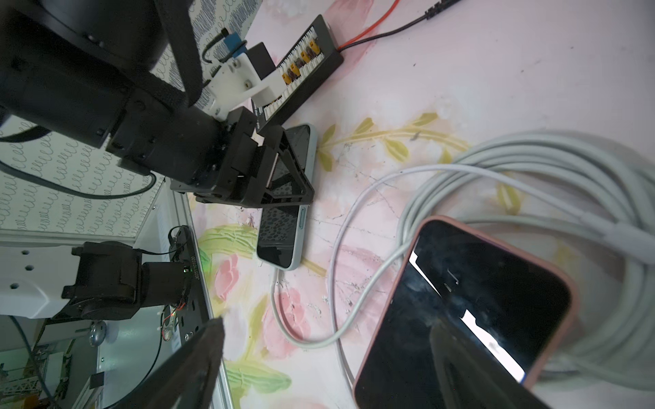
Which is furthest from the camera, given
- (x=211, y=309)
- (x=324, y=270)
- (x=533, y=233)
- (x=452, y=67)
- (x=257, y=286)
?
(x=211, y=309)

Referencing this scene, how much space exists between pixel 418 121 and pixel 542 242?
11.4 centimetres

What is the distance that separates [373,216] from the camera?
20.3 cm

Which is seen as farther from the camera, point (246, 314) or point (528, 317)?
point (246, 314)

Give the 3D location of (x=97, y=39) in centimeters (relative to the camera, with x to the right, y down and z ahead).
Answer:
(-10.9, -7.1, 10.9)

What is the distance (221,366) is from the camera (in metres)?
0.302

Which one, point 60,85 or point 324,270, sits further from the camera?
point 324,270

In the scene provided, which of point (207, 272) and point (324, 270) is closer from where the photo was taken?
point (324, 270)

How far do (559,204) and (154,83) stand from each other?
25.4 cm

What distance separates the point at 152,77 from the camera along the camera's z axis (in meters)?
0.146

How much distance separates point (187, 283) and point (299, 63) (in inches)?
13.90

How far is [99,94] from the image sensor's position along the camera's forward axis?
128mm

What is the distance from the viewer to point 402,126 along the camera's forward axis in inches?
7.88

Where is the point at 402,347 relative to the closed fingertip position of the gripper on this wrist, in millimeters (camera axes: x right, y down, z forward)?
(50, 39, 54)

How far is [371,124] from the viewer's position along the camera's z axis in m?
0.221

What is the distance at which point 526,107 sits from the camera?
148 millimetres

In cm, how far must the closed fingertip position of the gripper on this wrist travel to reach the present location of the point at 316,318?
13.8

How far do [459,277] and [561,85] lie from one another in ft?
0.415

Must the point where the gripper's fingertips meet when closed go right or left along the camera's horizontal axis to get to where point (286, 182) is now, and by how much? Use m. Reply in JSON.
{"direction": "left", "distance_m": 0.037}

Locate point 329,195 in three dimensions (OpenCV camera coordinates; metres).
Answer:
(0.005, -0.004, 0.238)

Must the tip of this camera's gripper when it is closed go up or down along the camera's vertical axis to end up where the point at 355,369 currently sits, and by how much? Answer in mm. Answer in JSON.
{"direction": "down", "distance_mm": 80}

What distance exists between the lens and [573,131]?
0.132 meters

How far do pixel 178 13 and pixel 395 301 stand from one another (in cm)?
19.5

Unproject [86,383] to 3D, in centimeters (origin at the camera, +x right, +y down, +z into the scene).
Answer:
(-59.3, 43.0, 57.1)

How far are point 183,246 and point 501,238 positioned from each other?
464 millimetres

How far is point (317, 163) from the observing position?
0.841 feet

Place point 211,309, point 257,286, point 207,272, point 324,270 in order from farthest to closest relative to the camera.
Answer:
point 207,272
point 211,309
point 257,286
point 324,270
